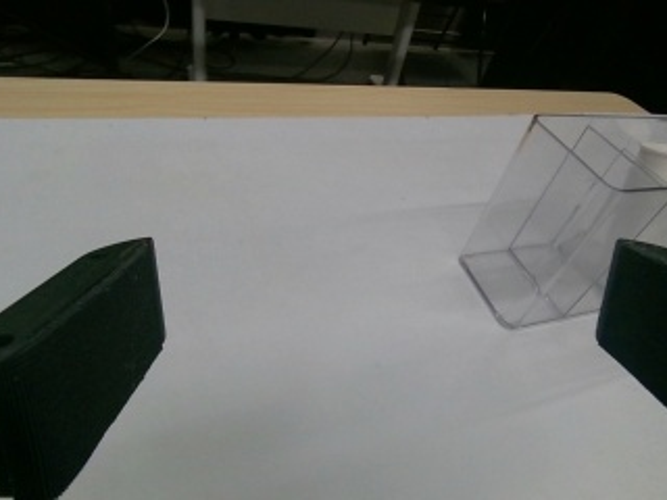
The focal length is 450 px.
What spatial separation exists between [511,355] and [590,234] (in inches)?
3.11

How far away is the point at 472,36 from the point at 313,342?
8.471ft

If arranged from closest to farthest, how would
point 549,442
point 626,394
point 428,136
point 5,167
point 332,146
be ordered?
point 549,442, point 626,394, point 5,167, point 332,146, point 428,136

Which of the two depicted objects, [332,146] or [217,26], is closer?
[332,146]

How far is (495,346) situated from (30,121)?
33.3cm

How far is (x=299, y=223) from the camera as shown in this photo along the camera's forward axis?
0.947 ft

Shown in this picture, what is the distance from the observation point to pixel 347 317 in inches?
9.58

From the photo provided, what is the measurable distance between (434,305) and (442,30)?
245.6 centimetres

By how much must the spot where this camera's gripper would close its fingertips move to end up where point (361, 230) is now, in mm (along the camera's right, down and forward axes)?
(5, -15, 184)

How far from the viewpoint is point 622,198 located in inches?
7.49

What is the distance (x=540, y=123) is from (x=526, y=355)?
0.124m

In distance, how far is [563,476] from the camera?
0.201 meters

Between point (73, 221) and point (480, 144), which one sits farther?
point (480, 144)

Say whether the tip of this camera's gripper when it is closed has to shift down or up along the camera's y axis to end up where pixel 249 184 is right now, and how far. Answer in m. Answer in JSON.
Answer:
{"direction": "up", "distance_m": 0.046}

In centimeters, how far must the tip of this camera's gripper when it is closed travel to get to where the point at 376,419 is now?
12.1

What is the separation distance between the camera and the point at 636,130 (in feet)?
0.835

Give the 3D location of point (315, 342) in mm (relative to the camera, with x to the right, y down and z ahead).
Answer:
(-9, 47, 229)

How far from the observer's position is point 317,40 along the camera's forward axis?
2.161 meters

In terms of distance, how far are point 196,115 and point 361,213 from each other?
7.06 inches

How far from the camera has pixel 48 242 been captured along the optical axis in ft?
0.799

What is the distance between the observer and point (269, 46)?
6.663 feet

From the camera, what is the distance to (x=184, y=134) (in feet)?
1.097

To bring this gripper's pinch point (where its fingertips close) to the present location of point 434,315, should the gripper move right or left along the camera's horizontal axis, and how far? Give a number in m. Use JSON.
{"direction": "right", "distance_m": 0.044}

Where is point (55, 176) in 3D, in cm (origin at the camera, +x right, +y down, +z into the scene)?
(-16.9, -4.5, 28.0)

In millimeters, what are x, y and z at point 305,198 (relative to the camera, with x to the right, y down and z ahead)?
(-19, -34, 307)

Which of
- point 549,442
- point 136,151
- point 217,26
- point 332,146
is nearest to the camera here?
point 549,442

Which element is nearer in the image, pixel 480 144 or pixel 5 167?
pixel 5 167
